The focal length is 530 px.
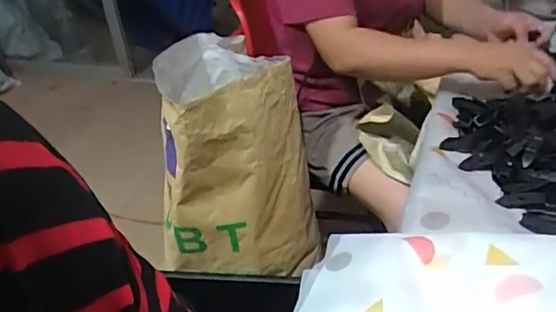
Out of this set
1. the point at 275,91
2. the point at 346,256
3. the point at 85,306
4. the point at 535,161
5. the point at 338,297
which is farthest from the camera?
the point at 275,91

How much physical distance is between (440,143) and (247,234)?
1.189 ft

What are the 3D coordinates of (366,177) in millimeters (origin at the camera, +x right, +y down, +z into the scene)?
(152, 38, 910)

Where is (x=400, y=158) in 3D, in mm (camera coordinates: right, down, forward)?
(191, 4, 825)

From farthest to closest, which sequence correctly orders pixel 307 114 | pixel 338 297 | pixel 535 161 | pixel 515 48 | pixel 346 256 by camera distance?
pixel 307 114 → pixel 515 48 → pixel 535 161 → pixel 346 256 → pixel 338 297

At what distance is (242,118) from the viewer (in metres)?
0.81

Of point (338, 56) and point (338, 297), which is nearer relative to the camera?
point (338, 297)

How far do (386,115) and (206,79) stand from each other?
408mm

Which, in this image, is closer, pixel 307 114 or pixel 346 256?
pixel 346 256

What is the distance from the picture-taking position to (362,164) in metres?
0.91

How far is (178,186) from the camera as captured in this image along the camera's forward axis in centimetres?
84.4

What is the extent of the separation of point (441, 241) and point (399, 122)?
42.1 cm

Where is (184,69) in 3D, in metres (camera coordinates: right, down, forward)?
(-0.185, -0.170, 1.040)

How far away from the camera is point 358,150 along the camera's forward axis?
919mm

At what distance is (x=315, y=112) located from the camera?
1.00 meters

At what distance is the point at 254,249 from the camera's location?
3.000ft

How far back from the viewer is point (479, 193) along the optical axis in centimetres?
61.5

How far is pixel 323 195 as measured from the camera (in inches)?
45.38

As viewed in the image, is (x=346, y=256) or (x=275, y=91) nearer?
(x=346, y=256)

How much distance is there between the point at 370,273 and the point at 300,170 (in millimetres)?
463

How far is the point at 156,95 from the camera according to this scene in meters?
2.34

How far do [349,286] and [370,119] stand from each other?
0.49 metres

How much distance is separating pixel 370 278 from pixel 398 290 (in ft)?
0.10
